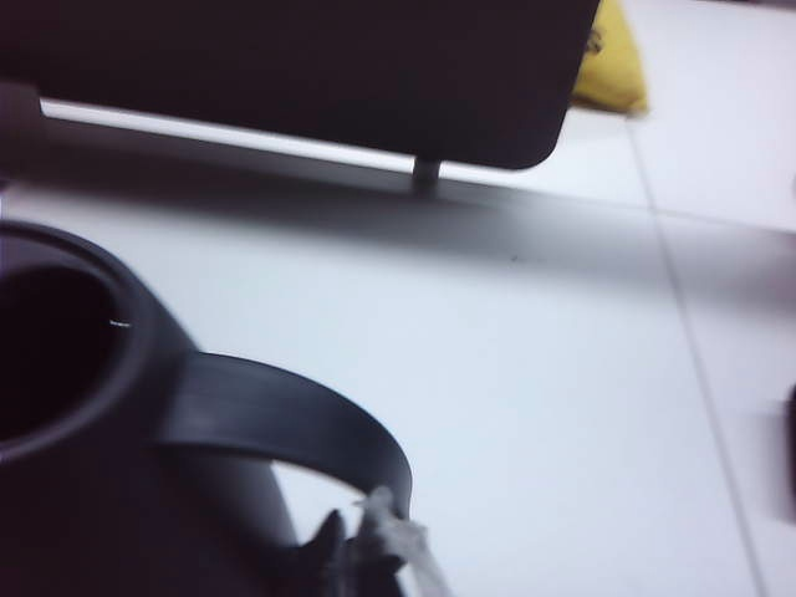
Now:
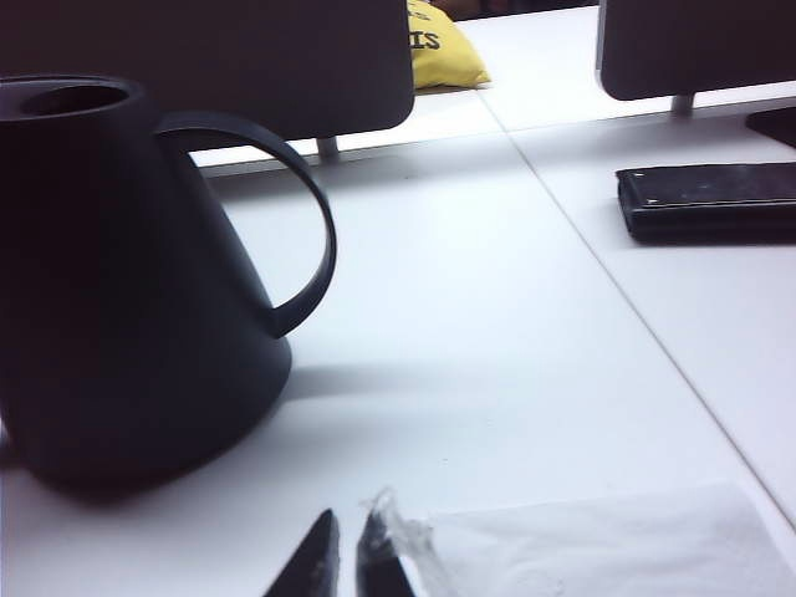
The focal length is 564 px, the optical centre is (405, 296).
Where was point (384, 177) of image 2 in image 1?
[487, 246]
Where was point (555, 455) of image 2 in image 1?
out of view
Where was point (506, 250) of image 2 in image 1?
[623, 460]
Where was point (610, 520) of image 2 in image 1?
out of view
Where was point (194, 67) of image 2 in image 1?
[290, 41]
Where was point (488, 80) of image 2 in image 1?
[646, 108]
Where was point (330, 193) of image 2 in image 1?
[414, 254]
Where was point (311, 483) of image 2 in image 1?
out of view
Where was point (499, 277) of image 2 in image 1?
[605, 518]
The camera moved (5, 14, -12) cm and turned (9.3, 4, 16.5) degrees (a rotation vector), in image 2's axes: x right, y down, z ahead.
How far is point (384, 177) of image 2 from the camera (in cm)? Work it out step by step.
In image 1: (487, 246)
Lens distortion: small
Corrected for the turn = (487, 246) rotated by (-9.3, -4, -16.5) degrees = (443, 321)
Parallax in y = 321 − 177 = 144 px
Pixels from centre = 321 − 296 = 25 px
Depth = (focal length × move down − pixels from centre × move ahead) ÷ parallax = (564 × 14 − 25 × (-12)) ÷ 144 = (7896 − (-300)) ÷ 144 = 8196 ÷ 144 = 56.9 cm
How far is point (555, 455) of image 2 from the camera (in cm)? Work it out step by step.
In image 1: out of view, so can't triangulate
Depth by eye ≈ 26.5 cm
